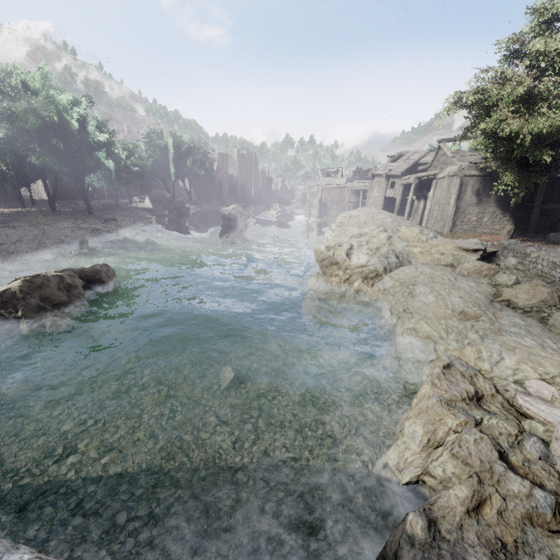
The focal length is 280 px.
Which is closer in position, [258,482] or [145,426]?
[258,482]

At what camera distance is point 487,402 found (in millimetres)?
5891

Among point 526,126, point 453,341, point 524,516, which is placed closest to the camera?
point 524,516

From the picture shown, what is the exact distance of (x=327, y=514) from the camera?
15.9ft

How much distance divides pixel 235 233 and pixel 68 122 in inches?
709

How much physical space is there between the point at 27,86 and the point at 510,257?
38122mm

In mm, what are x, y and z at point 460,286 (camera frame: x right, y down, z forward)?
(6776, 246, 10500)

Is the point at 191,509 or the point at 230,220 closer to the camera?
the point at 191,509

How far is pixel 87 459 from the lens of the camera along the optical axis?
589 centimetres

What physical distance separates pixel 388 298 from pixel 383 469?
7.73 meters

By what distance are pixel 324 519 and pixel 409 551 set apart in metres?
2.21

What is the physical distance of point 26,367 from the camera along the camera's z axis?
8.98m

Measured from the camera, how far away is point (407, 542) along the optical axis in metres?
3.03

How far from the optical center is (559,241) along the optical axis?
689 inches

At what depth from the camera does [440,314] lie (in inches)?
369

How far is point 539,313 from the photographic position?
27.7 feet

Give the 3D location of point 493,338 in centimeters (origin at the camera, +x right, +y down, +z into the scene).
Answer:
(545, 149, 716)

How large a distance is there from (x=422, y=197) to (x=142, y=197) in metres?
37.4

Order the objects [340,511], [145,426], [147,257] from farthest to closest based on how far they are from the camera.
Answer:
[147,257]
[145,426]
[340,511]

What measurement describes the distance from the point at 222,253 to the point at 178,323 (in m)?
13.7

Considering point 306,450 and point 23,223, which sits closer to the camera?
point 306,450

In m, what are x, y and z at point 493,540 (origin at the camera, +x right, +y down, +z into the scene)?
(2.61, 3.17, 3.41)

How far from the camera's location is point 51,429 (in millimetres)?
6695
